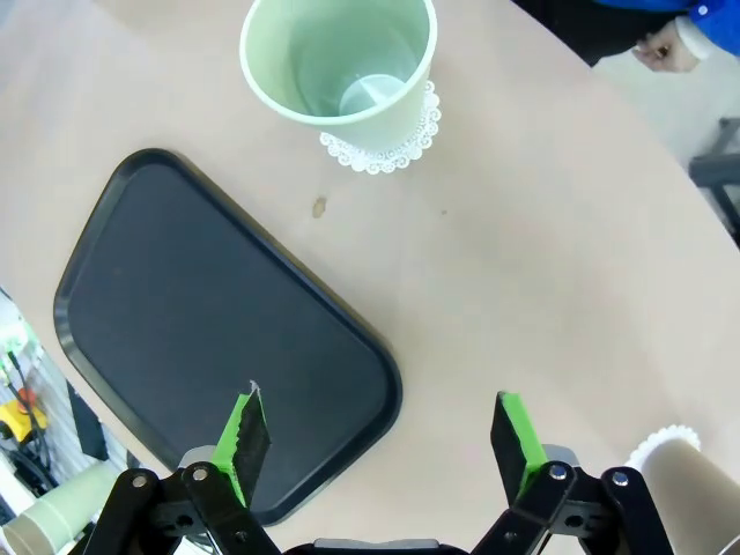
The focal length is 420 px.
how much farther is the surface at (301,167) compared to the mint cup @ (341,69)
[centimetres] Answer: 4.8 cm, approximately.
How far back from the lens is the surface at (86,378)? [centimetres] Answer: Looks like 38.2 cm.
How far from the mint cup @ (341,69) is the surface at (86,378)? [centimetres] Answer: Roughly 40.5 cm.
